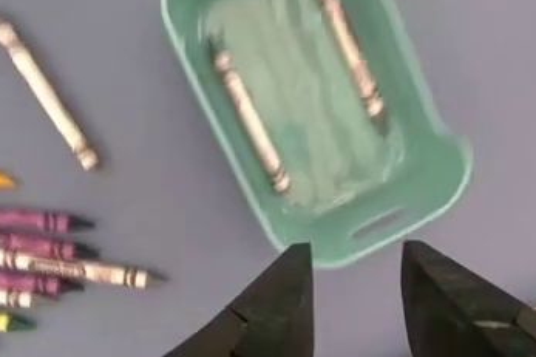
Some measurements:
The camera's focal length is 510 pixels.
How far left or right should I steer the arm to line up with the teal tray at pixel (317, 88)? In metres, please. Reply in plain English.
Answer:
Relative to the jaws, the side-to-side position of the teal tray at pixel (317, 88) is 0.006 metres to the left.
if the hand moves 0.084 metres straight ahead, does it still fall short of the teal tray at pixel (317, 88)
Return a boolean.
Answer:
true
